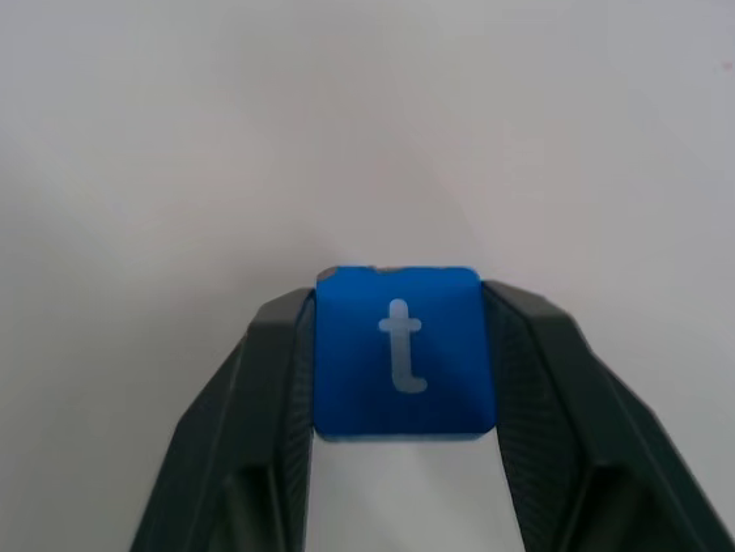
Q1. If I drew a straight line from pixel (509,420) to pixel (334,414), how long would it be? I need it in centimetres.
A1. Between pixel (509,420) and pixel (334,414), the distance is 2.9 cm.

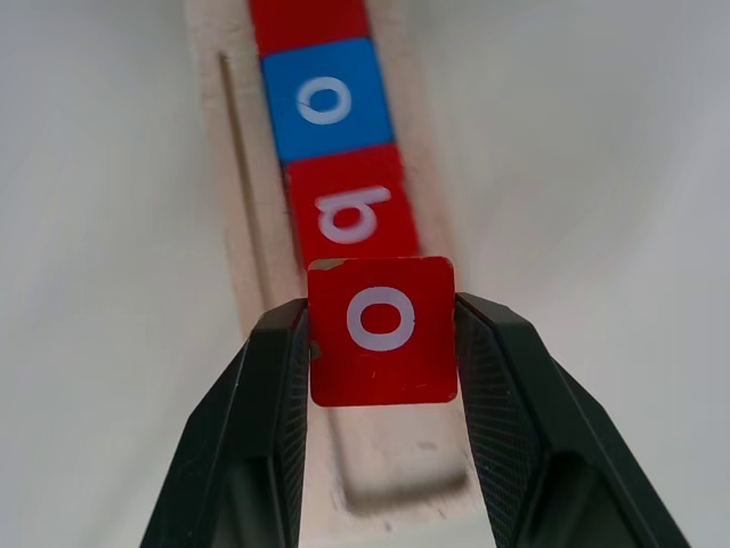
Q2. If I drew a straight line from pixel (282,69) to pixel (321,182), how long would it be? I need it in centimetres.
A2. Between pixel (282,69) and pixel (321,182), the distance is 3.5 cm.

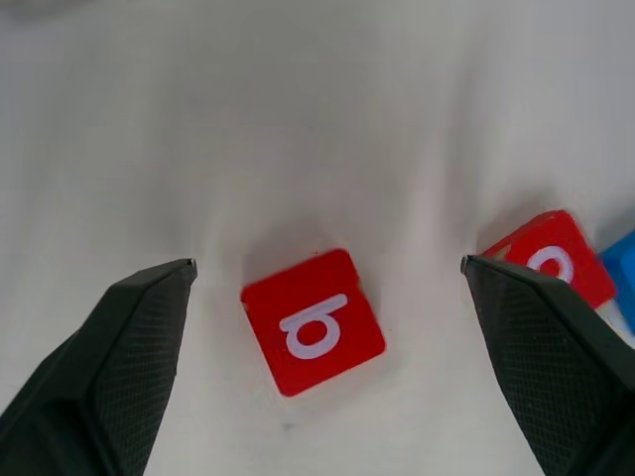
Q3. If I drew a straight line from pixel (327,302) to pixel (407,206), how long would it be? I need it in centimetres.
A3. Between pixel (327,302) and pixel (407,206), the distance is 4.3 cm.

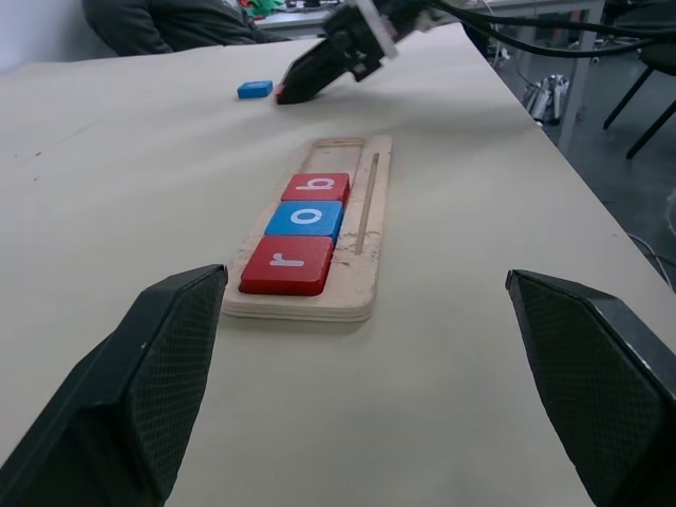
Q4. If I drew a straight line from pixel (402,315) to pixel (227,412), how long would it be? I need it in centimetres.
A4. Between pixel (402,315) and pixel (227,412), the distance is 6.7 cm.

